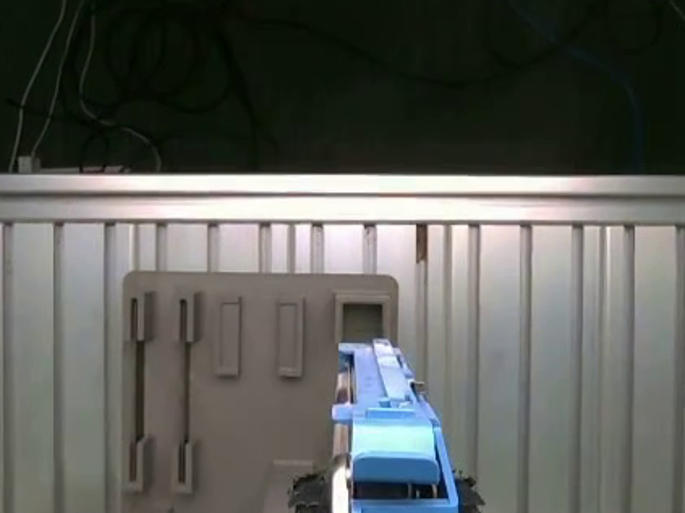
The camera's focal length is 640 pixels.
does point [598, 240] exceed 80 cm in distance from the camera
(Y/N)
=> N
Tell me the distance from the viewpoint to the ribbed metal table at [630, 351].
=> 49.0 cm
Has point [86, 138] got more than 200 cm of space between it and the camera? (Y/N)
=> N
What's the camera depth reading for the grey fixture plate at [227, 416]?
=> 48.1 cm
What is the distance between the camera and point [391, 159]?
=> 131.7 cm
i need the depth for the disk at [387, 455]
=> 12.6 cm
